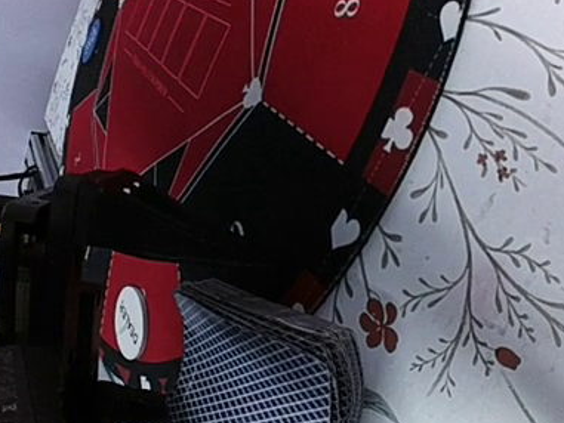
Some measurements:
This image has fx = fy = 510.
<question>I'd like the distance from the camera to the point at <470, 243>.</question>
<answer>Approximately 14.1 centimetres</answer>
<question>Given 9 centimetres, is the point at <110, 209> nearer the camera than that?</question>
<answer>Nope</answer>
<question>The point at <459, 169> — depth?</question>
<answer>Approximately 14.7 centimetres</answer>
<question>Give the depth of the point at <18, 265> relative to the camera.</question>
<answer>Approximately 15.6 centimetres</answer>
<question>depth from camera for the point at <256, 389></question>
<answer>Approximately 16.3 centimetres</answer>
